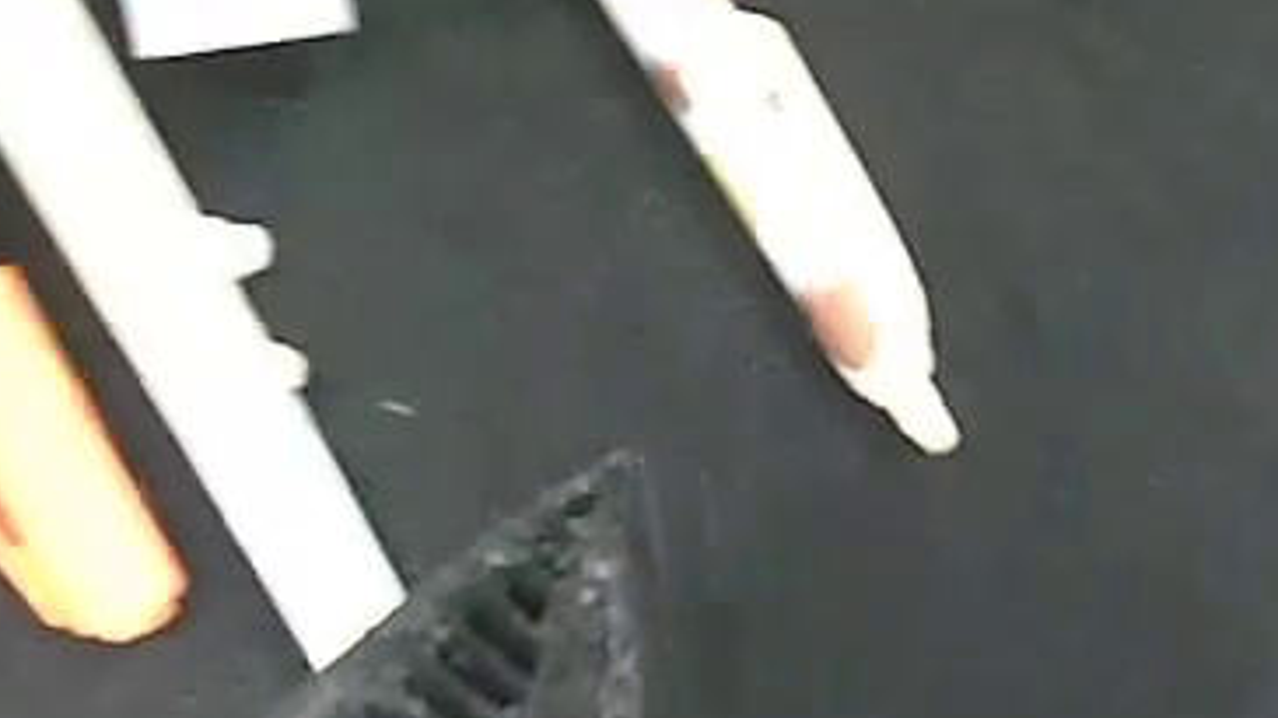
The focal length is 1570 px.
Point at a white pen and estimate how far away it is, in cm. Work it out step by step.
Location: (43, 117)
Endpoints: (14, 179), (139, 102)
Apparent size = sqrt((139 - 14)**2 + (179 - 102)**2) = 147 px
Actual size ~ 1.5 cm
Depth = focal length * actual size / apparent size = 1570 * 1.5 / 147 = 16.0 cm
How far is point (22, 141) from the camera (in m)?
0.162
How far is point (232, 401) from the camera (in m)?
0.172
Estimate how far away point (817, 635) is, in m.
0.206
